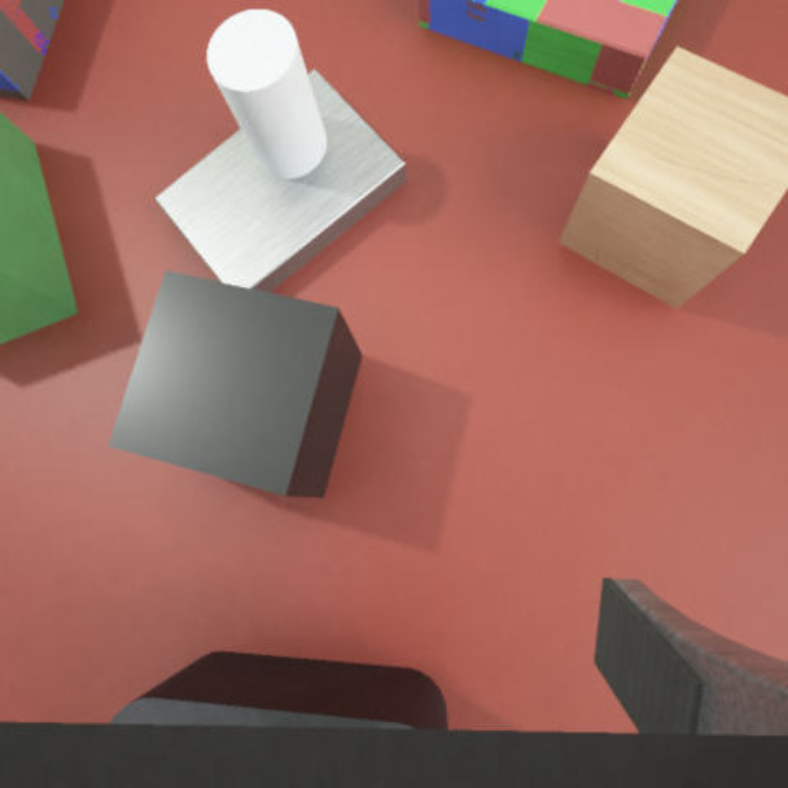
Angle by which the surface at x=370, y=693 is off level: 90°
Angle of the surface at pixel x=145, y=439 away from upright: 90°
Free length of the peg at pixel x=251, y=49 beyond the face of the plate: 47 mm
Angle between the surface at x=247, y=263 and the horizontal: 0°
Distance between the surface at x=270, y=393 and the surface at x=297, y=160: 92 mm
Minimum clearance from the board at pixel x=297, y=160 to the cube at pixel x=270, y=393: 6 mm
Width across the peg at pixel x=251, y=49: 27 mm
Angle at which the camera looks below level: 79°
